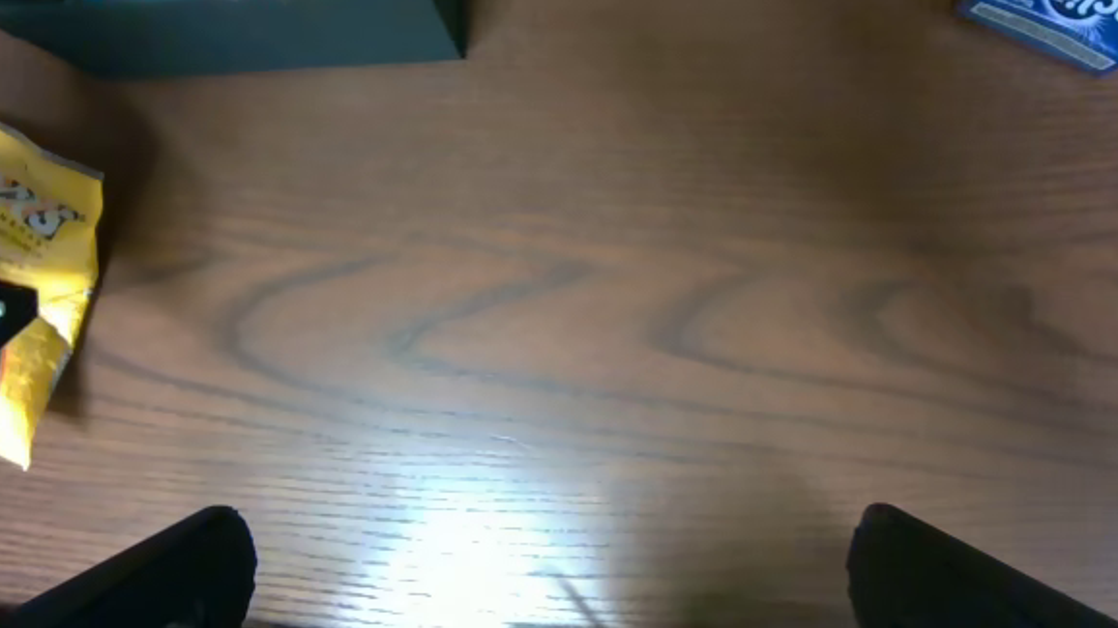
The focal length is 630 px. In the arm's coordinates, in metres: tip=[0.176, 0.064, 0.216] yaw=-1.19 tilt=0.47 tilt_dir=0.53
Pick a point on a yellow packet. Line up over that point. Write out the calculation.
Yellow packet: pixel (16, 203)
Spot straight below the gripper: (577, 409)
Offset right in the image ≈ -0.281 m
Offset up in the image ≈ 0.103 m
Image right, in the arm's axes = (cos(yaw), sin(yaw)) = (cos(-1.19), sin(-1.19)) = (0.372, -0.928)
Image up, in the arm's axes = (-sin(yaw), cos(yaw)) = (0.928, 0.372)
Move = offset right × image right + offset up × image up = -0.281 × (0.372, -0.928) + 0.103 × (0.928, 0.372) = (-0.009, 0.299) m
New position = tip + move = (0.176, 0.064) + (-0.009, 0.299) = (0.167, 0.363) m
Distance to move = √((-0.009)² + 0.299²) = 0.299 m
Already lined up (within 0.02 m)? 0.299 ≥ 0.02, so no
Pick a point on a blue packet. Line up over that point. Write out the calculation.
Blue packet: pixel (1082, 18)
Spot straight below the gripper: (577, 409)
Offset right in the image ≈ 0.230 m
Offset up in the image ≈ 0.182 m
Image right, in the arm's axes = (cos(yaw), sin(yaw)) = (cos(-1.19), sin(-1.19)) = (0.372, -0.928)
Image up, in the arm's axes = (-sin(yaw), cos(yaw)) = (0.928, 0.372)
Move = offset right × image right + offset up × image up = 0.230 × (0.372, -0.928) + 0.182 × (0.928, 0.372) = (0.254, -0.146) m
New position = tip + move = (0.176, 0.064) + (0.254, -0.146) = (0.430, -0.082) m
Distance to move = √(0.254² + (-0.146)²) = 0.293 m
Already lined up (within 0.02 m)? 0.293 ≥ 0.02, so no
